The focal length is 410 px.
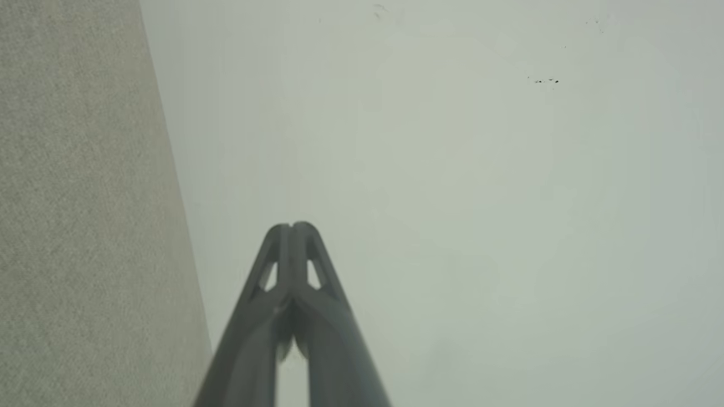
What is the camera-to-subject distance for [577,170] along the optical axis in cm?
66.2

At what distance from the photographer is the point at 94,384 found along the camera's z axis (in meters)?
0.223

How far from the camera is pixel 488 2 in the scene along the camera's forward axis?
54.6cm

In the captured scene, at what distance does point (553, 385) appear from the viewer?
0.886 m

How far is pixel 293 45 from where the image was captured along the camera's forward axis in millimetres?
550

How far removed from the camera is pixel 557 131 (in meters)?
0.636

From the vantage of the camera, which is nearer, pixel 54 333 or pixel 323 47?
pixel 54 333

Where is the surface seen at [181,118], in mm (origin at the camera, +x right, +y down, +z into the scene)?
(-269, -129, 589)

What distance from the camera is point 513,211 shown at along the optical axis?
684 millimetres

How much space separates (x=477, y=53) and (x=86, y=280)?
21.23 inches

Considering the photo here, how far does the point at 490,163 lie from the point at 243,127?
37.7 centimetres

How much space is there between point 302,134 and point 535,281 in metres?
0.478

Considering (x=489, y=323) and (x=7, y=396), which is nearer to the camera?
(x=7, y=396)

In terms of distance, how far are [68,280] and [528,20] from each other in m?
0.589

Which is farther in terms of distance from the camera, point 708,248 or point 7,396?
point 708,248

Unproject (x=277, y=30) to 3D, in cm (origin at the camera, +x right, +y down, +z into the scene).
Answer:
(-11.2, -23.0, 53.6)

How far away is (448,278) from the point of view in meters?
0.741

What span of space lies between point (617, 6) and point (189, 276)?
2.011 feet

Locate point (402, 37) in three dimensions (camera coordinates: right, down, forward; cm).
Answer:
(5.4, -22.2, 55.8)

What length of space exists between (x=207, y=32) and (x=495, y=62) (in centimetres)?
39.2

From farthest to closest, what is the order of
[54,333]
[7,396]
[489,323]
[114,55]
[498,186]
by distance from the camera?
[489,323] > [498,186] > [114,55] > [54,333] > [7,396]

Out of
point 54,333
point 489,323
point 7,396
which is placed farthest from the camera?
point 489,323

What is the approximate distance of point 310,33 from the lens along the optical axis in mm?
543
